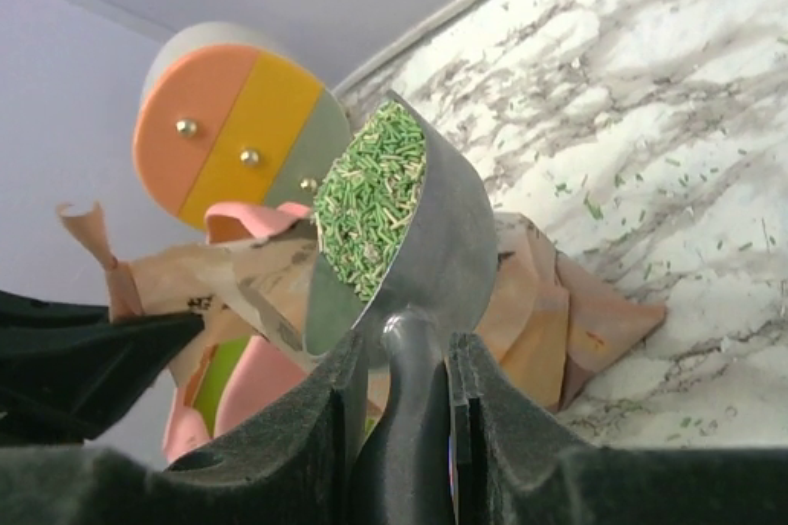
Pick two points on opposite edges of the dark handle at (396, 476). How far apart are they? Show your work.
True size ≈ 1.7 cm
Endpoints: (352, 482), (447, 470)
Size in pixels = sqrt((447 - 352)^2 + (482 - 470)^2) = 96 px
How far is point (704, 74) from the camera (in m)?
0.40
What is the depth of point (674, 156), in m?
0.40
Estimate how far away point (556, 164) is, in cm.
48.7
